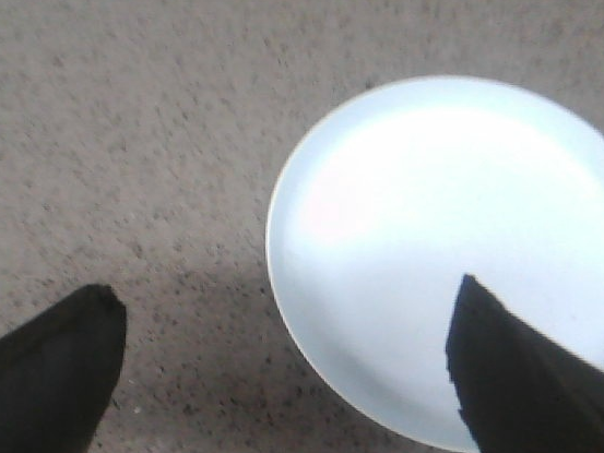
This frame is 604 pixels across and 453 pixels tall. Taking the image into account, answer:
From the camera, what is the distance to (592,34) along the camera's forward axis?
0.32 meters

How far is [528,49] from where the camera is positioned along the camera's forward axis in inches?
12.36

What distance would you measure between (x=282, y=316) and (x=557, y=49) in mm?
226

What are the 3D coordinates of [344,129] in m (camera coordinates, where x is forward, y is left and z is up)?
(0.278, -0.022, 0.051)

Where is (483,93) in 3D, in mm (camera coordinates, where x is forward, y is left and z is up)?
(286, -96, 71)

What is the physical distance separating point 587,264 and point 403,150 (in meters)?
0.10

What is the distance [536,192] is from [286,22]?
171 millimetres

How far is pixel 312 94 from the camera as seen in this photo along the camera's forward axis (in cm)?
30.0

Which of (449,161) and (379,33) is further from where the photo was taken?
(379,33)

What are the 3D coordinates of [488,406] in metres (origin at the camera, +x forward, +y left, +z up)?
(0.099, -0.033, -0.032)

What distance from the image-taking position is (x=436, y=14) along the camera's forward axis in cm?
32.2

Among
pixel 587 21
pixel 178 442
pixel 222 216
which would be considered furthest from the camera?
pixel 587 21

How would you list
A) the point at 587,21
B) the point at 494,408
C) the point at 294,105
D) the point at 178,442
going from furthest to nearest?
the point at 587,21 > the point at 294,105 > the point at 178,442 > the point at 494,408

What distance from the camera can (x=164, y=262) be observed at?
263 millimetres

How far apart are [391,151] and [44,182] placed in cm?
18.4

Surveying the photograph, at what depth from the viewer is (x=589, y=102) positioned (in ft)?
0.99

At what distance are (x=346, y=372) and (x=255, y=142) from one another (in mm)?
129

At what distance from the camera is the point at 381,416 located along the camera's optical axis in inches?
8.83

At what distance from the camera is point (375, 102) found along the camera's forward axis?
0.28 m

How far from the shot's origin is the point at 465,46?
1.032 ft

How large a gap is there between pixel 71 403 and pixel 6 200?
0.717ft

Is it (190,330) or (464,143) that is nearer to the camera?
(190,330)

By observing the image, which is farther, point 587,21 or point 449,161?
point 587,21
